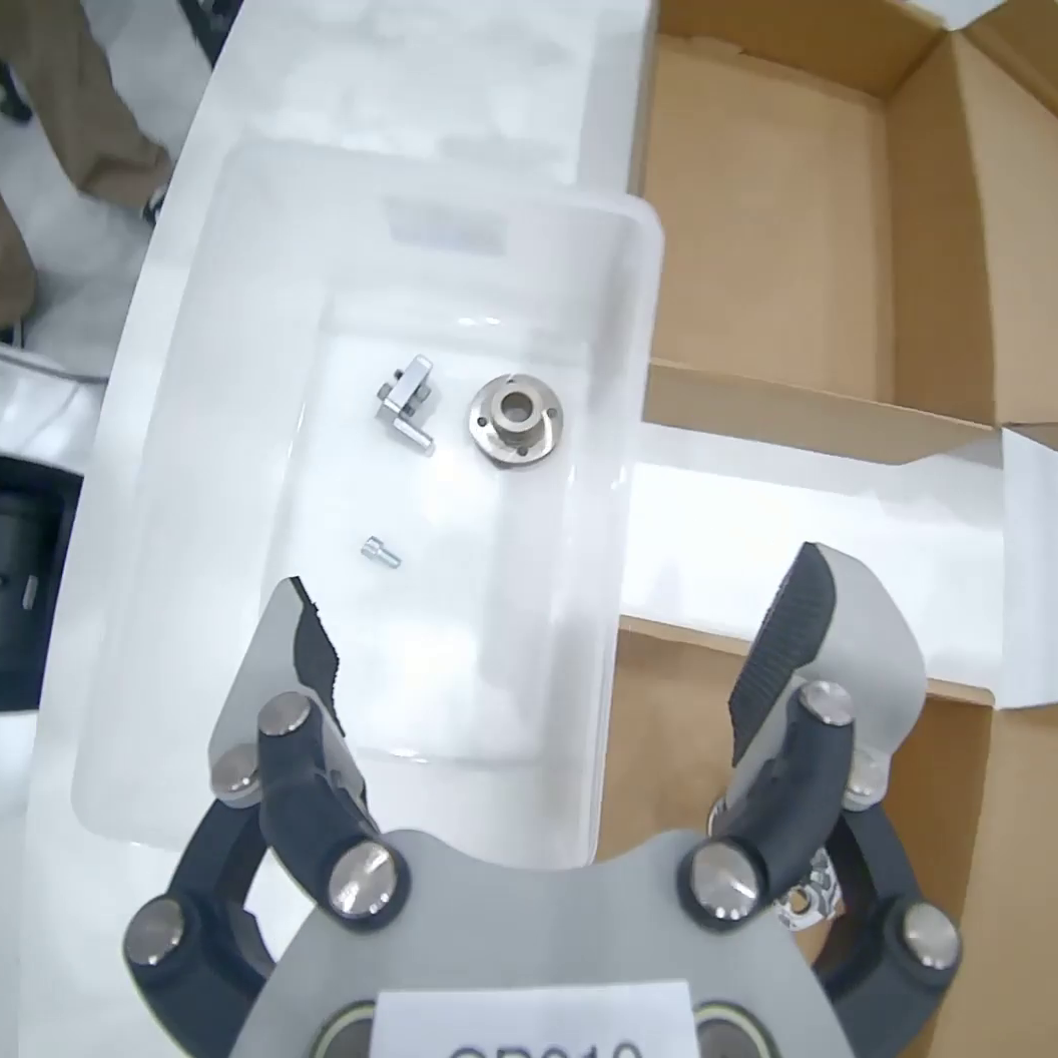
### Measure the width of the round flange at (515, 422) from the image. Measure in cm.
5.7 cm

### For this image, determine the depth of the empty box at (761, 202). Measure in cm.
33.8 cm

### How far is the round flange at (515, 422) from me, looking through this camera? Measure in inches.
11.4 in

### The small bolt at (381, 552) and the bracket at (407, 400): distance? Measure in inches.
3.6 in

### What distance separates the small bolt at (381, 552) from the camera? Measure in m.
0.270 m

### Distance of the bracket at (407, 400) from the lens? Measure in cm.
28.5 cm

